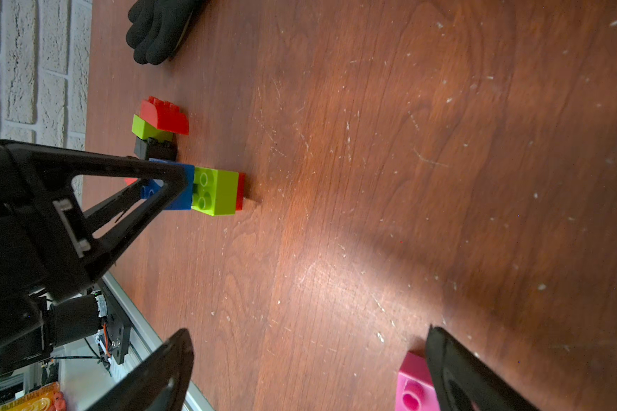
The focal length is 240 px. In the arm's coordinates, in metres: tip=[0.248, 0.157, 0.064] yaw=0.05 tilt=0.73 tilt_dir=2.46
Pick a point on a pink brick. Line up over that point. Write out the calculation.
Pink brick: at (414, 391)
Going straight down, the gripper lands at: (366, 296)
Gap right in the picture ≈ 0.032 m
Gap up in the picture ≈ -0.027 m
Picture right, in the arm's axes = (cos(yaw), sin(yaw)) = (cos(0.05), sin(0.05)) = (0.999, 0.050)
Picture up, in the arm's axes = (-sin(yaw), cos(yaw)) = (-0.050, 0.999)
Move = gap right × picture right + gap up × picture up = 0.032 × (0.999, 0.050) + (-0.027) × (-0.050, 0.999) = (0.033, -0.025) m
New position = tip + move = (0.248, 0.157) + (0.033, -0.025) = (0.281, 0.132) m
Distance to move = √(0.033² + (-0.025)²) = 0.041 m
Lined up already (within 0.02 m)? 0.041 ≥ 0.02, so no
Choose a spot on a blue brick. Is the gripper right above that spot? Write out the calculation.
Blue brick: at (183, 197)
Going straight down, the gripper lands at: (366, 296)
Gap right in the picture ≈ -0.126 m
Gap up in the picture ≈ 0.056 m
Picture right, in the arm's axes = (cos(yaw), sin(yaw)) = (cos(0.05), sin(0.05)) = (0.999, 0.050)
Picture up, in the arm's axes = (-sin(yaw), cos(yaw)) = (-0.050, 0.999)
Move = gap right × picture right + gap up × picture up = -0.126 × (0.999, 0.050) + 0.056 × (-0.050, 0.999) = (-0.129, 0.050) m
New position = tip + move = (0.248, 0.157) + (-0.129, 0.050) = (0.119, 0.207) m
Distance to move = √((-0.129)² + 0.050²) = 0.138 m
Lined up (within 0.02 m)? 0.138 ≥ 0.02, so no
